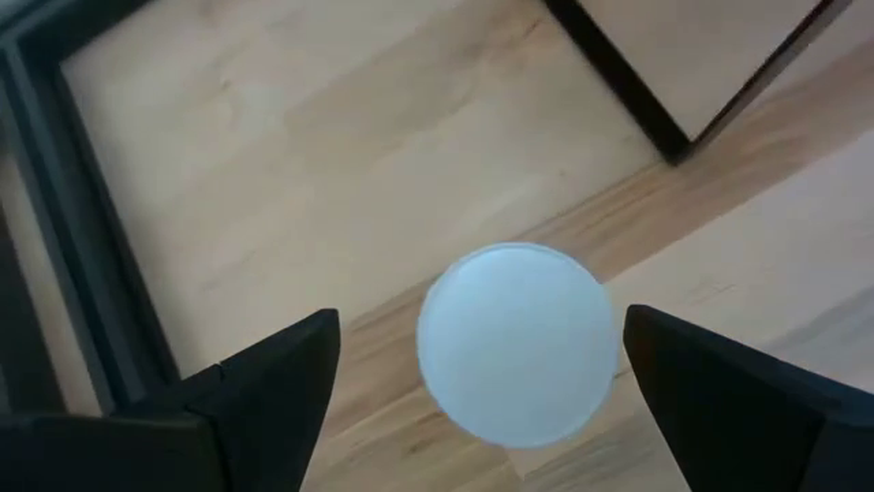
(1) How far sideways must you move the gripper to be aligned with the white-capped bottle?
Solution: Right by 0.007 m
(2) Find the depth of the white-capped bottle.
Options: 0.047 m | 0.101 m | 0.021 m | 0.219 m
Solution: 0.101 m
